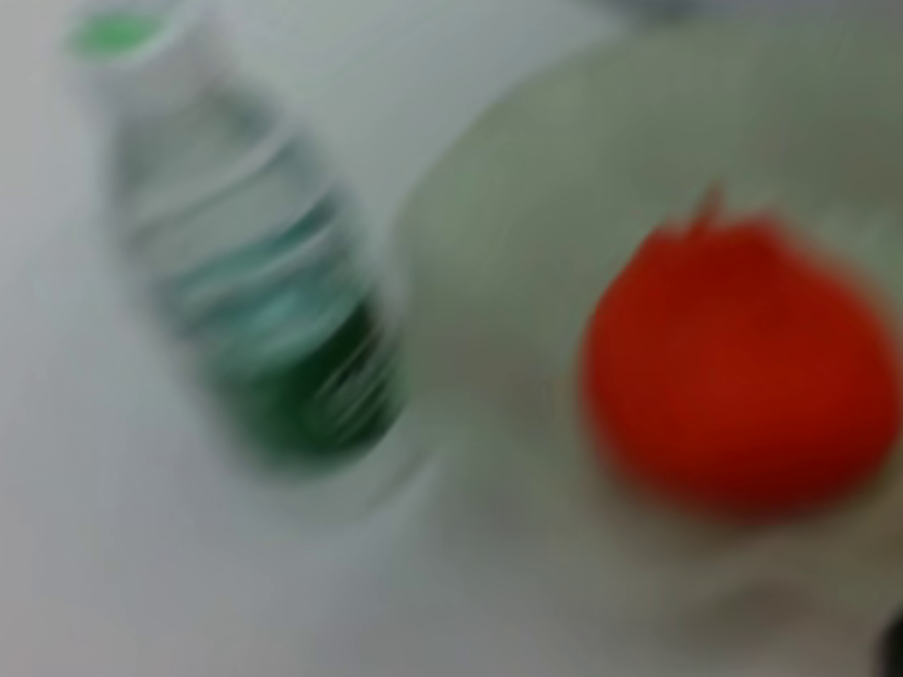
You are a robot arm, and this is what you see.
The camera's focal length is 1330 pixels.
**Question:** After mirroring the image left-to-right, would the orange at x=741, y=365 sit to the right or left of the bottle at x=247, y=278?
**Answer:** left

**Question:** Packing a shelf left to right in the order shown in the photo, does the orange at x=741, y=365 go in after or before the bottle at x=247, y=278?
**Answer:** after

